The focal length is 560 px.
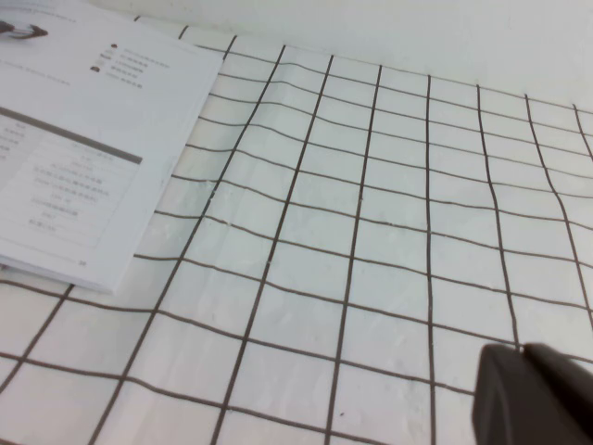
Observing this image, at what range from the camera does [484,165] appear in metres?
0.47

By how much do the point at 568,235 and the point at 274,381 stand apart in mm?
255

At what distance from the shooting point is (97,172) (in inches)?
13.88

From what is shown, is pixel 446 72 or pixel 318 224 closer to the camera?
pixel 318 224

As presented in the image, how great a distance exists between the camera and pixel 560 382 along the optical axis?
0.318ft

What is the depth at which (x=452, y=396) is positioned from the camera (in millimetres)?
292

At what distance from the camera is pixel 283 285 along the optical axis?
327mm

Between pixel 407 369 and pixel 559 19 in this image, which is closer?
pixel 407 369

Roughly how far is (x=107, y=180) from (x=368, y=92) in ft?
0.89

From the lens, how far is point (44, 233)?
308mm

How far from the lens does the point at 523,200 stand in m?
0.43

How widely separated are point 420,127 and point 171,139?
219mm

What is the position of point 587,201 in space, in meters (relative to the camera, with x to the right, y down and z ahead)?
(0.231, -0.026, 0.447)

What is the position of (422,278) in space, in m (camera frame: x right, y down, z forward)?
(0.080, 0.028, 0.352)

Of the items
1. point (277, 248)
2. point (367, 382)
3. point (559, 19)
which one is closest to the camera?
point (367, 382)

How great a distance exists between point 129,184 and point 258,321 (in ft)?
0.42

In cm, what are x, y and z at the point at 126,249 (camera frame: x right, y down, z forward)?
(-9.6, 0.9, 32.3)

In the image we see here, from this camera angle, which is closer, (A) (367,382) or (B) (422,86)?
(A) (367,382)

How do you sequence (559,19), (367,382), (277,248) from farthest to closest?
(559,19), (277,248), (367,382)

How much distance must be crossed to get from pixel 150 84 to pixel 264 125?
0.09m

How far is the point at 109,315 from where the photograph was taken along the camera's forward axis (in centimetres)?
29.0

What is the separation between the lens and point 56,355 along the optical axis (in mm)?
269

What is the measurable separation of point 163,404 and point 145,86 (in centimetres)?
26.3
